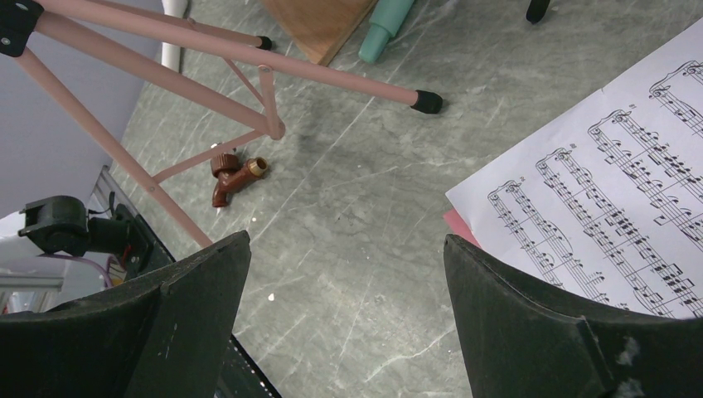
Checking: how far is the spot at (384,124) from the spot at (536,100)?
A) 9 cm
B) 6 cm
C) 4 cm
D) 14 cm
D
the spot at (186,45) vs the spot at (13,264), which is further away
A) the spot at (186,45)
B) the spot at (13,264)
B
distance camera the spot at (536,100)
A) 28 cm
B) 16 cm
A
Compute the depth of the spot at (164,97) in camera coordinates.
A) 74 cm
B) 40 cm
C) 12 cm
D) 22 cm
A
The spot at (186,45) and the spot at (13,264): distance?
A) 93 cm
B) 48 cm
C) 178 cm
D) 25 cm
A
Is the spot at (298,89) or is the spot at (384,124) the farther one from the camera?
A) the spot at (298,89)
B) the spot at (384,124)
A
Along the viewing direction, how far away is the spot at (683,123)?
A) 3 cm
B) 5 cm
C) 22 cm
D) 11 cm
C
